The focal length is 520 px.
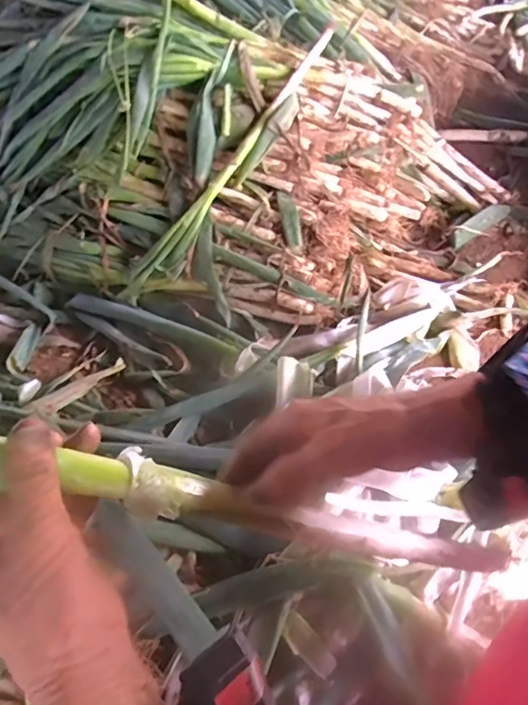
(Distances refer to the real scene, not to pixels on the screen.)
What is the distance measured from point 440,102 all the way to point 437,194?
1.095 ft

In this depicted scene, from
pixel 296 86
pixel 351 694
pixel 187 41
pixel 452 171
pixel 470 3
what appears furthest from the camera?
pixel 470 3

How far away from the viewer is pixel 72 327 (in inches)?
43.19

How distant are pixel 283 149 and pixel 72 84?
45.6 cm

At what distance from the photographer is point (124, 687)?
0.22 meters

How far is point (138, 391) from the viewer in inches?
38.14

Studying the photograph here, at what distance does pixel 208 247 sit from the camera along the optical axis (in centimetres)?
106.4

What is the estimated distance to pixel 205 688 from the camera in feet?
0.73

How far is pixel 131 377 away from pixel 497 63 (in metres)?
1.57

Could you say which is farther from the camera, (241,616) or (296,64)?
(296,64)

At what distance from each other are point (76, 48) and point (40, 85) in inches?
4.55

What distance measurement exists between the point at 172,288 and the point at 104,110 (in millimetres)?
399

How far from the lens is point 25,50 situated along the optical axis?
1.06 meters

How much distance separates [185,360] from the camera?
1.00 m

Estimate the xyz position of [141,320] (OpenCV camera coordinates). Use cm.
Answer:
(-25.0, -6.5, 105.4)

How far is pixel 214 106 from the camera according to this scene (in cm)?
107.2

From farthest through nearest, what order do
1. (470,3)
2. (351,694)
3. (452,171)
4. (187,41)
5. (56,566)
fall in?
(470,3) > (452,171) > (187,41) > (351,694) > (56,566)

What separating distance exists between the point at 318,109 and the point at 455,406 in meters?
1.01

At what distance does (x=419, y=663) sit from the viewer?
0.64m

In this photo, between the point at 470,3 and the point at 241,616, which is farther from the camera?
the point at 470,3

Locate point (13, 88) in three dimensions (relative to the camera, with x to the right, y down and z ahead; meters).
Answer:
(-0.526, -0.553, 1.079)

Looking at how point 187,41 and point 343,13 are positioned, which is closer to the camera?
point 187,41

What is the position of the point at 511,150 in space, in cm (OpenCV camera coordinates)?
(67.9, -55.4, 141.1)
